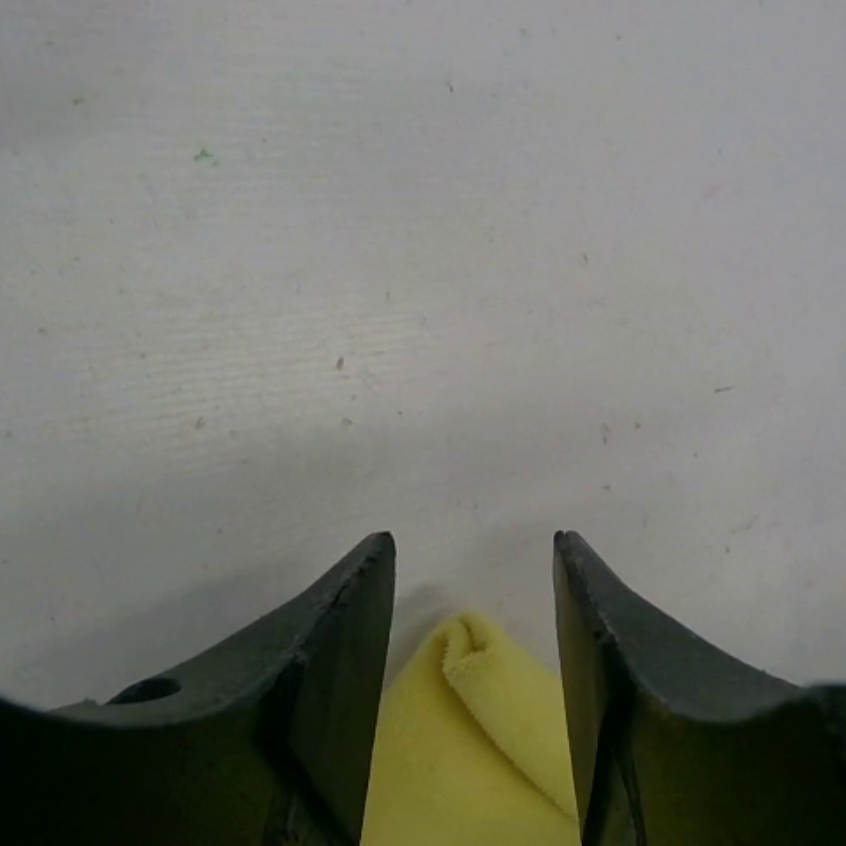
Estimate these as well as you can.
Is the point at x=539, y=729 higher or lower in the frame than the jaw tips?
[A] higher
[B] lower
[B]
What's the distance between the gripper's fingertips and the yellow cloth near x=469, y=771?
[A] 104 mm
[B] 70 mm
[A]
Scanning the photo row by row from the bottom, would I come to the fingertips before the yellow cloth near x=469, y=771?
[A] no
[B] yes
[A]
